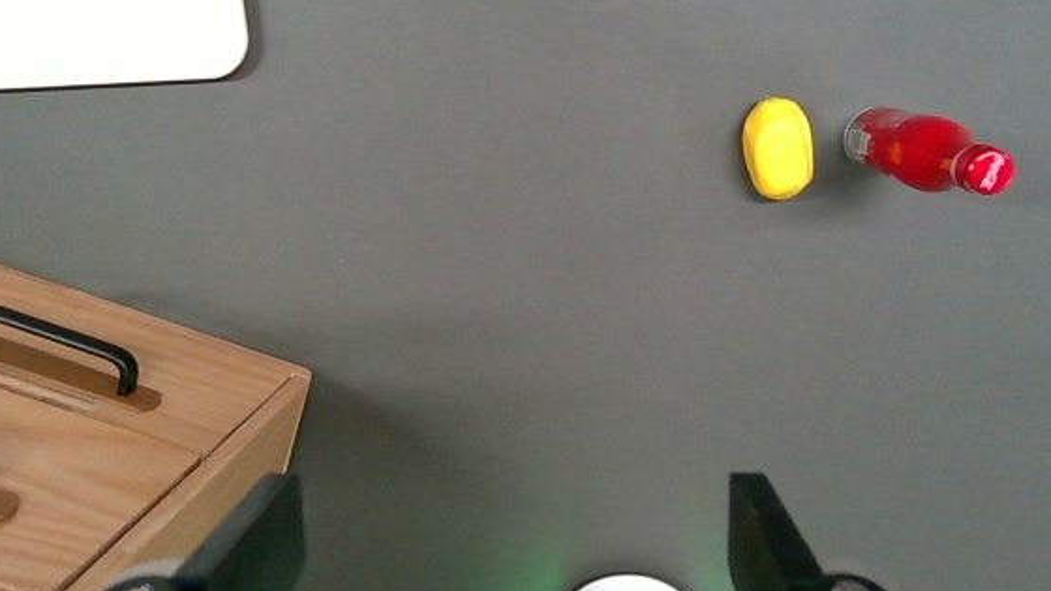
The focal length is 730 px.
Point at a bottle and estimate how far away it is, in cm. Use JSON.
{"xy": [929, 152], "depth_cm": 47.2}
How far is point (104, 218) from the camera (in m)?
0.629
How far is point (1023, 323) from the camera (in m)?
0.627
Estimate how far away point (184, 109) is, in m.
0.604
